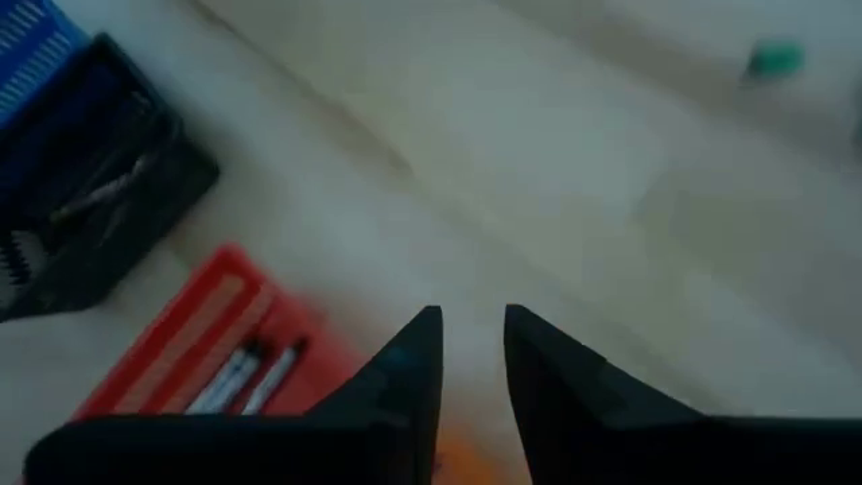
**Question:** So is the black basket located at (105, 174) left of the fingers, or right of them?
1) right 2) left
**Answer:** 2

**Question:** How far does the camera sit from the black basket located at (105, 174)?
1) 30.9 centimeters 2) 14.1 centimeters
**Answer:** 1

